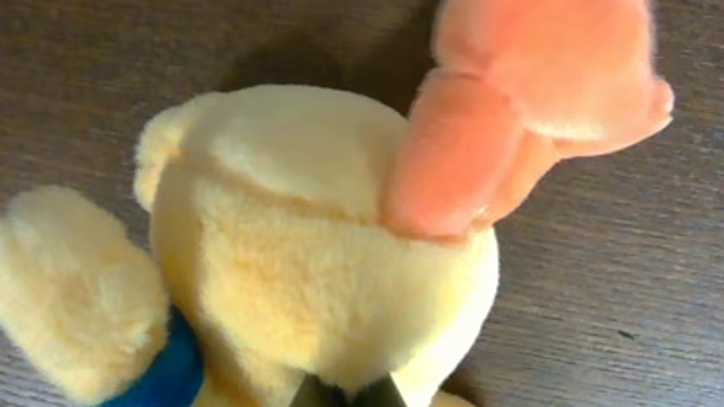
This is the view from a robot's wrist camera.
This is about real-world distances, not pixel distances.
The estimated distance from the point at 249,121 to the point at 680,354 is 11 cm.
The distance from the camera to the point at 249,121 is 11 cm.
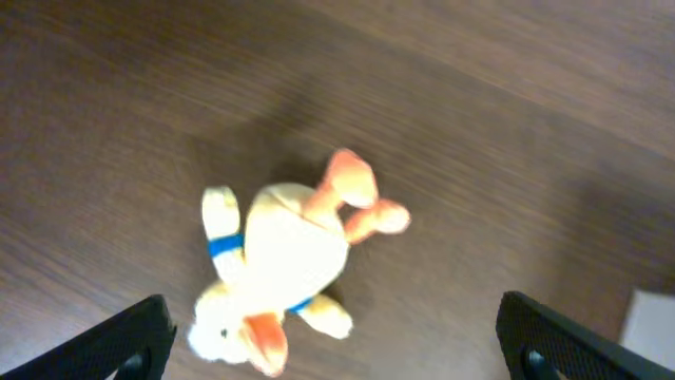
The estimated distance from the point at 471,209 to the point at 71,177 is 30 cm.
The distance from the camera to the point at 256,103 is 26 cm.
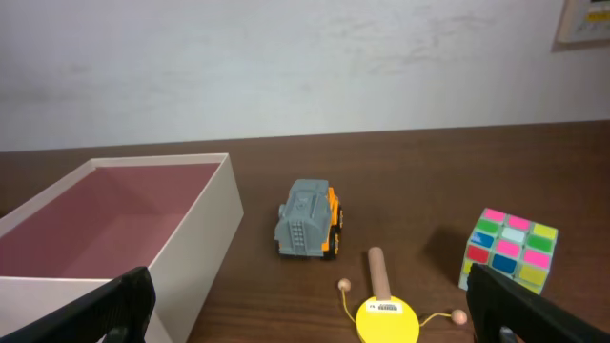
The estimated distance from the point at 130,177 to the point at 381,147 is 39 cm.
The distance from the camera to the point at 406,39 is 54 cm.
